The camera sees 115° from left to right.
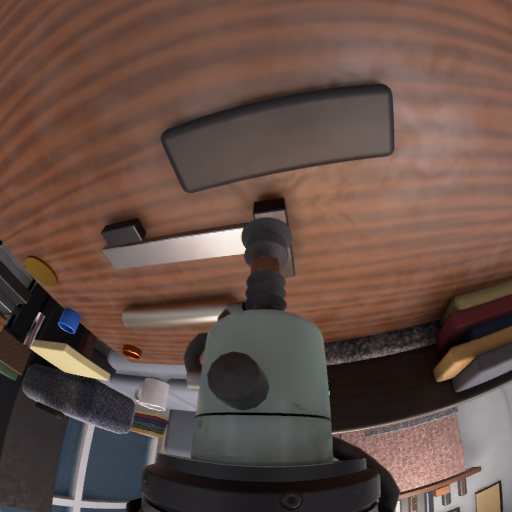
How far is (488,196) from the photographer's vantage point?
0.198m

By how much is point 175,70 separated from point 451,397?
0.536 meters

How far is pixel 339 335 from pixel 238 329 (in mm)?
378

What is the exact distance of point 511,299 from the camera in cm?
26.9

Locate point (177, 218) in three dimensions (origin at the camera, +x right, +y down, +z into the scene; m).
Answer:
(-0.078, -0.037, 0.245)

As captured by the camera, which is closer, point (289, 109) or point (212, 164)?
point (289, 109)

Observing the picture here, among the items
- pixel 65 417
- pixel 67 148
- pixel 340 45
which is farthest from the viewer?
pixel 65 417

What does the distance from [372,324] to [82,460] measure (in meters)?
2.515

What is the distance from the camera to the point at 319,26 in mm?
122

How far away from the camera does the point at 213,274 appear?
11.85 inches

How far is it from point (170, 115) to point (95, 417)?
0.985m

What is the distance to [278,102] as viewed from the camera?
15.2cm

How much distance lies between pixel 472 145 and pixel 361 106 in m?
0.133

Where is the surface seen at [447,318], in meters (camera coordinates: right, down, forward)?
(0.298, 0.097, 0.311)

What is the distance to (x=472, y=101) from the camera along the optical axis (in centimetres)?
13.6

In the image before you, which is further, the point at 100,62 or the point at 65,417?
the point at 65,417

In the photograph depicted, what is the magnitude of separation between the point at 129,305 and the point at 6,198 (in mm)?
251

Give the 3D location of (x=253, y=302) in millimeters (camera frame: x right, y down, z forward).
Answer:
(-1, 17, 92)

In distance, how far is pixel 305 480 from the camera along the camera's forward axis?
3.3 cm

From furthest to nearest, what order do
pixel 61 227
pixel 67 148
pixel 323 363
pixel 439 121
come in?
pixel 61 227
pixel 67 148
pixel 439 121
pixel 323 363

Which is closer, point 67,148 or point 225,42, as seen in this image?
point 225,42

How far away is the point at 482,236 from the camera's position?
23.7 centimetres

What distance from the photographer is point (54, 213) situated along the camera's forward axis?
0.240 m
